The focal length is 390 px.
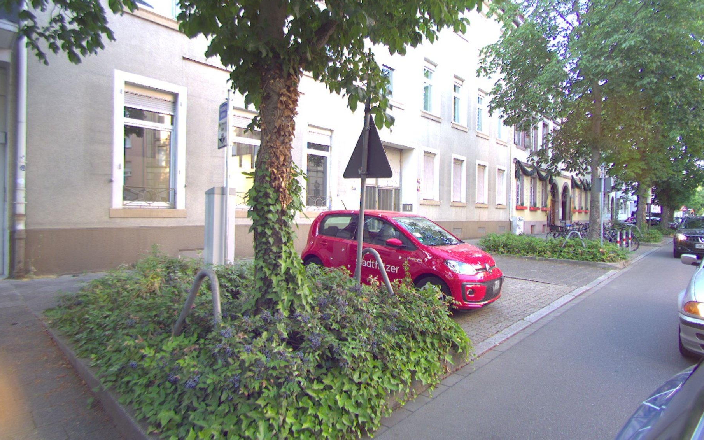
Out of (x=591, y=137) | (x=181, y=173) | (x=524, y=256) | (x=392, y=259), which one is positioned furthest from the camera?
(x=591, y=137)

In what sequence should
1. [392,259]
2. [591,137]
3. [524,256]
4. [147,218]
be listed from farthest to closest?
[591,137], [524,256], [147,218], [392,259]

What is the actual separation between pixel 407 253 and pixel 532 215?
72.5 feet

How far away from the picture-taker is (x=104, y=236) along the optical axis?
736cm

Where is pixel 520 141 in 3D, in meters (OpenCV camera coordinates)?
(10.13, -4.58, 23.34)

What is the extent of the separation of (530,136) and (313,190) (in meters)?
16.7

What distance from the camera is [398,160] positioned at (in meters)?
15.3

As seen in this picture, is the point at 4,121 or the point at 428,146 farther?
the point at 428,146

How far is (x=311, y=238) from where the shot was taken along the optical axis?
7.21m

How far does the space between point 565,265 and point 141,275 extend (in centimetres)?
1081

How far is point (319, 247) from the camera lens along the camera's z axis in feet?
22.9

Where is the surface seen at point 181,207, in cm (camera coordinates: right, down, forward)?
(-376, -26, 844)

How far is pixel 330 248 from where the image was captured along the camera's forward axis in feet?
22.5

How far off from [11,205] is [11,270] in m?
1.04

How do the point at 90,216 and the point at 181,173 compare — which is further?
the point at 181,173

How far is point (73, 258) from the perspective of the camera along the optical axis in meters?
7.00

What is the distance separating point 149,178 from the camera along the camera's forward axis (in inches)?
323

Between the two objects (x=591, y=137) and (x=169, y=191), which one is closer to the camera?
(x=169, y=191)

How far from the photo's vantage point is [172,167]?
8529 mm

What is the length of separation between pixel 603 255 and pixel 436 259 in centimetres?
843

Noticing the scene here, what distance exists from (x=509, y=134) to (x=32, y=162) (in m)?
21.5

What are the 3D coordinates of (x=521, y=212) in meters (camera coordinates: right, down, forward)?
(10.31, -0.44, 23.67)

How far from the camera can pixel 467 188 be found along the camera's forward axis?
1835 centimetres
